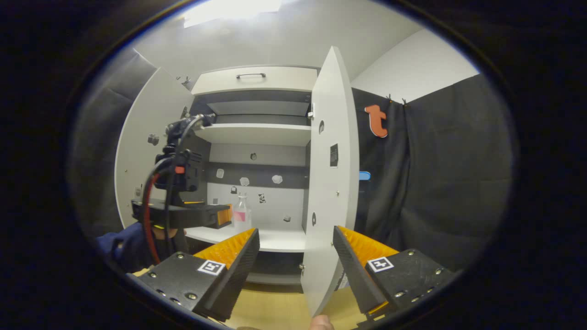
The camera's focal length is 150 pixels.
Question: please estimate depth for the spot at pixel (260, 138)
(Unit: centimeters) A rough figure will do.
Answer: 59 cm

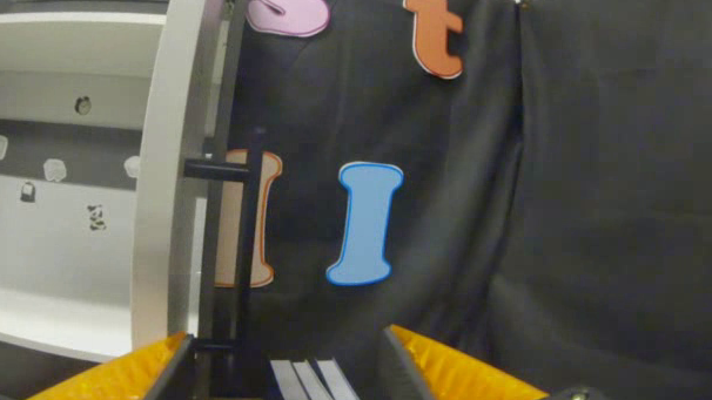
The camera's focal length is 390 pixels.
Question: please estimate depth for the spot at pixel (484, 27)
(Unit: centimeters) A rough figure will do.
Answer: 85 cm

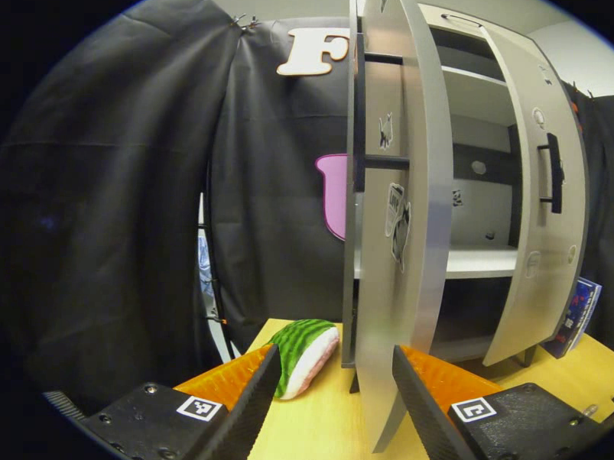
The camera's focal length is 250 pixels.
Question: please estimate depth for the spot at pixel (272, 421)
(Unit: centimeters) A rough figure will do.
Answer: 30 cm

